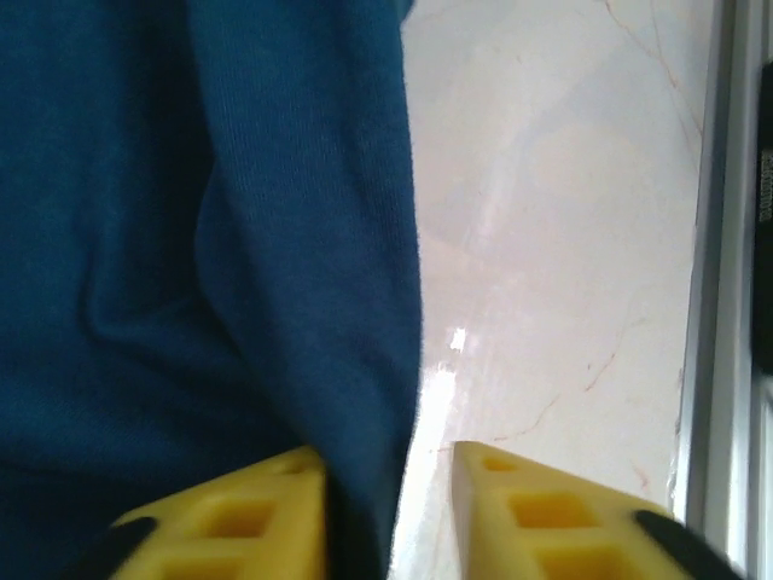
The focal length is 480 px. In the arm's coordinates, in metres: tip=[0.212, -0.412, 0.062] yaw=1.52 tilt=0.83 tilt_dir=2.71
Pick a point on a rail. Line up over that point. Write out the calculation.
Rail: at (725, 302)
Where the gripper would land: (395, 466)
Error right in the picture ≈ 0.180 m
Error up in the picture ≈ 0.063 m
Picture right, in the arm's axes = (cos(yaw), sin(yaw)) = (cos(1.52), sin(1.52)) = (0.051, 0.999)
Picture up, in the arm's axes = (-sin(yaw), cos(yaw)) = (-0.999, 0.051)
Move = error right × picture right + error up × picture up = 0.180 × (0.051, 0.999) + 0.063 × (-0.999, 0.051) = (-0.054, 0.183) m
Target = tip + move = (0.212, -0.412) + (-0.054, 0.183) = (0.158, -0.229) m
Length of the move = √((-0.054)² + 0.183²) = 0.191 m
Lined up before the move (within 0.02 m)? 0.191 ≥ 0.02, so no
